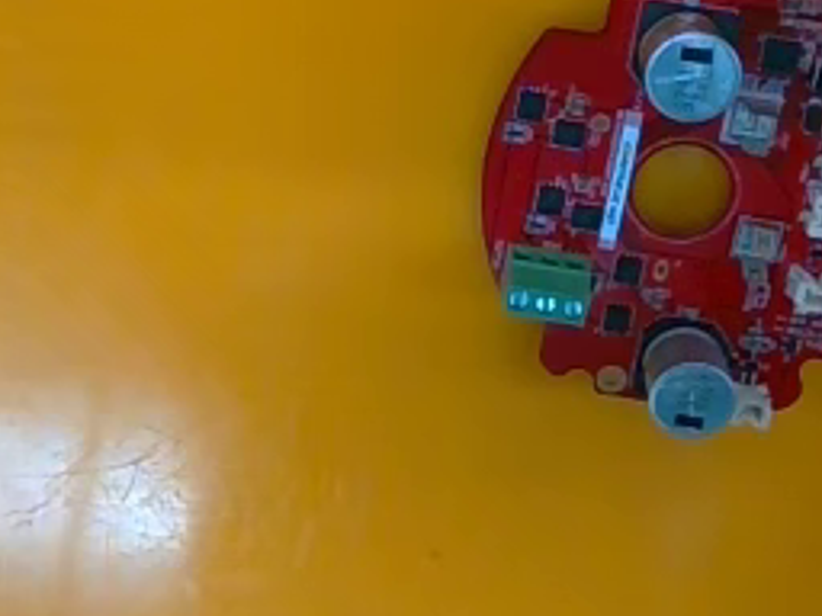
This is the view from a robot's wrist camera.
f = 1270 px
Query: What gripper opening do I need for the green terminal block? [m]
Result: 0.016 m
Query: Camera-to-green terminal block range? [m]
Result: 0.232 m
